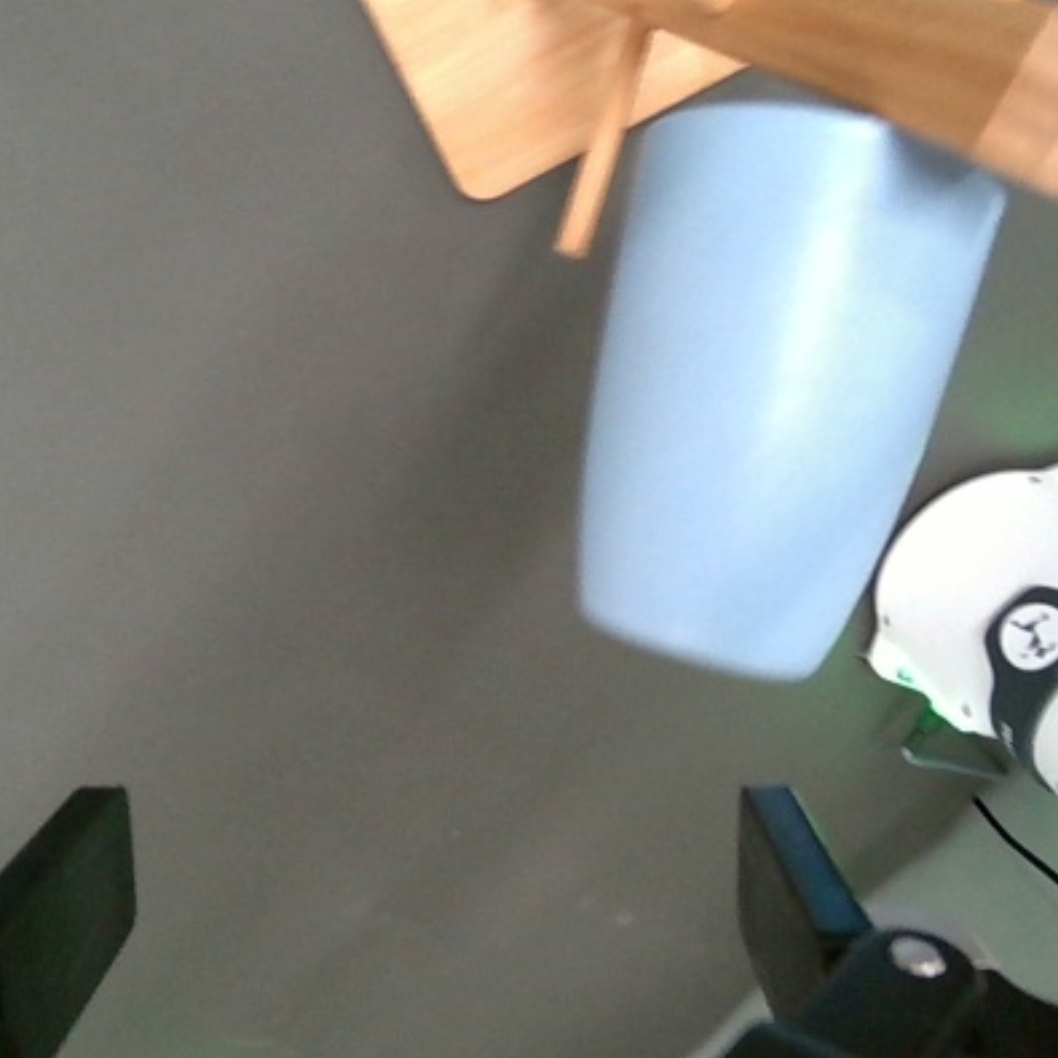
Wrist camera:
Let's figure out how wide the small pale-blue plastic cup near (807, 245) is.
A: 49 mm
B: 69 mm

B: 69 mm

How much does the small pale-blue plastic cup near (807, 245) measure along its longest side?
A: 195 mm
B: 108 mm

B: 108 mm

